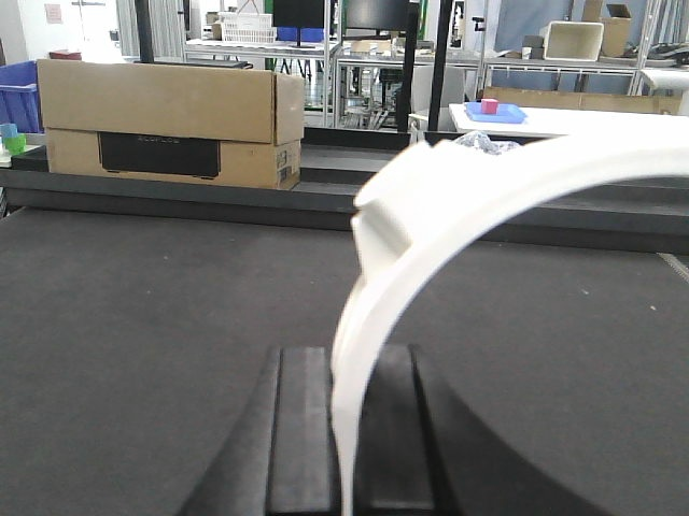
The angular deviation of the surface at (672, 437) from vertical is 90 deg.
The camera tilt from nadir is 64 deg.
